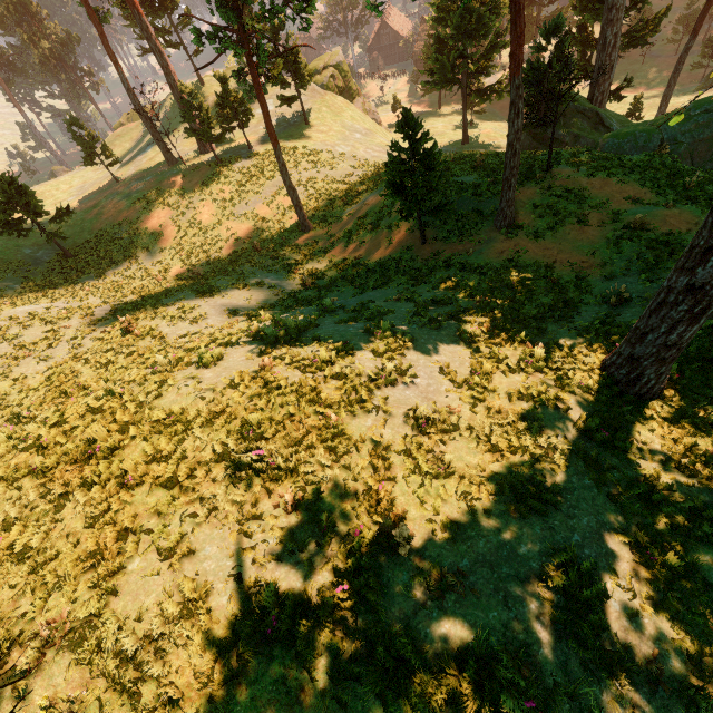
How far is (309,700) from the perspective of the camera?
4.15 m

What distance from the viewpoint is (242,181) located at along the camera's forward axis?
3080cm

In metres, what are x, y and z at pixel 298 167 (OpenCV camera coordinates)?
(-5.22, -16.87, 31.84)

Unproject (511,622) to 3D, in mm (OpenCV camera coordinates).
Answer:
(1992, 3406, 4570)

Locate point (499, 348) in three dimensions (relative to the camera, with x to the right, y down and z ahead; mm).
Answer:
(4066, -237, 10125)

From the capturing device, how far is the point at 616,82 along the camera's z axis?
2052 inches

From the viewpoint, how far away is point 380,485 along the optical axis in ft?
20.4

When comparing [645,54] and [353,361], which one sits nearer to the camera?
[353,361]

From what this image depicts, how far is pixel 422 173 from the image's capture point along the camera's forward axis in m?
15.2

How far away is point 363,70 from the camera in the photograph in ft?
258

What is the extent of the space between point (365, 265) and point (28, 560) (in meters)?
18.2

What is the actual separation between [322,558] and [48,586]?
3803mm

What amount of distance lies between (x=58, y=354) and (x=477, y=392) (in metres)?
16.7

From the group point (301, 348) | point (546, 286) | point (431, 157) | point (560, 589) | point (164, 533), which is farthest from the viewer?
point (431, 157)

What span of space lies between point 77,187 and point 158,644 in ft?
186

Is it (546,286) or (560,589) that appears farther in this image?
(546,286)

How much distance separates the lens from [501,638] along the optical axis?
445cm

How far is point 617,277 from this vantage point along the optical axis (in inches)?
518

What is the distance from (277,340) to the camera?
9906 mm

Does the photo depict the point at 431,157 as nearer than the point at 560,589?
No

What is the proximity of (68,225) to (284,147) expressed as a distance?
21.2m

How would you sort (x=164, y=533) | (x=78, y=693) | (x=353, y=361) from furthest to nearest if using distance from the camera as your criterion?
1. (x=353, y=361)
2. (x=164, y=533)
3. (x=78, y=693)

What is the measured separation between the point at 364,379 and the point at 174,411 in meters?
3.92
